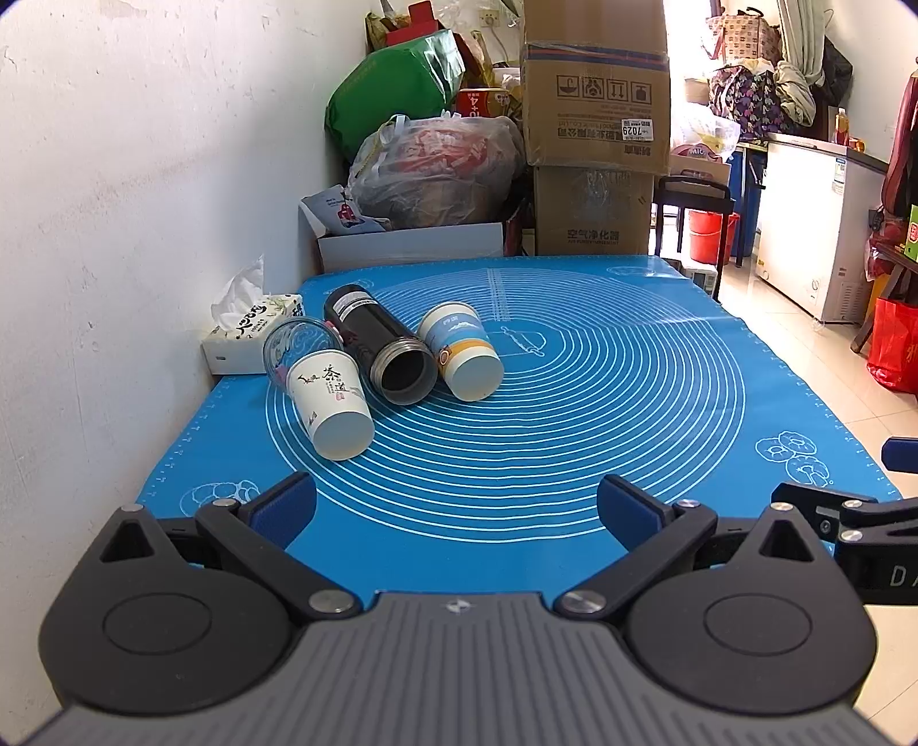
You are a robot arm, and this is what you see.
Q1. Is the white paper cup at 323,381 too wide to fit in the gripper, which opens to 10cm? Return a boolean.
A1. False

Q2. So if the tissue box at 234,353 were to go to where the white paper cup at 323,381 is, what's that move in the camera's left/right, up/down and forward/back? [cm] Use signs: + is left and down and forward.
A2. (-15.3, +3.0, -11.8)

